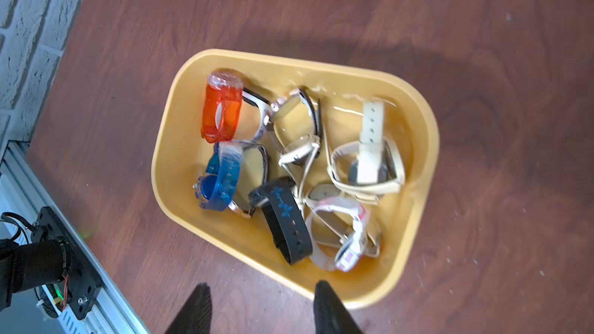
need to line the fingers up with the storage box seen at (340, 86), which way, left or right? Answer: The answer is right.
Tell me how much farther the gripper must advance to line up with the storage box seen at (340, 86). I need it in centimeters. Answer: 15 cm from the fingertips.
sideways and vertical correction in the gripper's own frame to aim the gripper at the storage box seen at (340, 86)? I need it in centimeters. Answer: The gripper should go 6 cm right and 4 cm up.
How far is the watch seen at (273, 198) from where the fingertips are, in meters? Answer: It measures 0.11 m.
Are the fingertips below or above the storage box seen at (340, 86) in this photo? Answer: In the photo, the fingertips are below the storage box seen at (340, 86).
